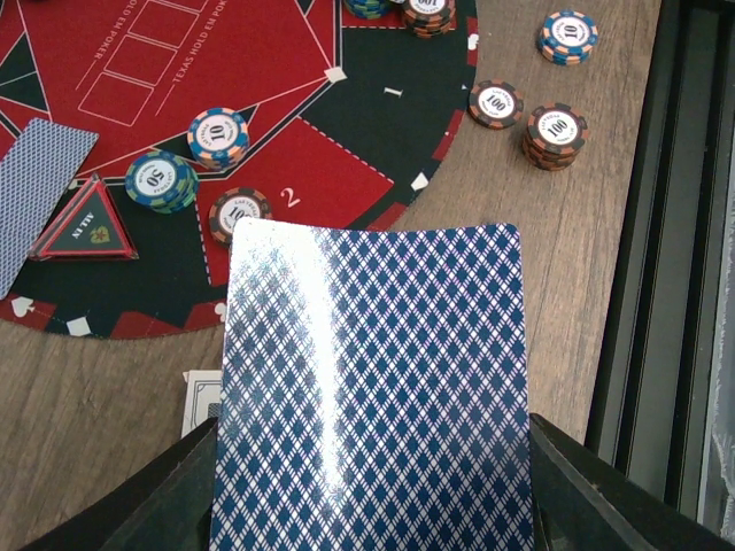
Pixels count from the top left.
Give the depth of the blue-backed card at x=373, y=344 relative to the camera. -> 8.5 cm from the camera.
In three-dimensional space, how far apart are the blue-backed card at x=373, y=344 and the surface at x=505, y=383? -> About 2.5 cm.
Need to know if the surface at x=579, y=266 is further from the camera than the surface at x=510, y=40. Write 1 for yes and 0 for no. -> 0
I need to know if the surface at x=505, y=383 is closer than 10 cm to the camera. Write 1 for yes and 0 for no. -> 1
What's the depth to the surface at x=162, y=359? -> It's roughly 27.6 cm from the lens.
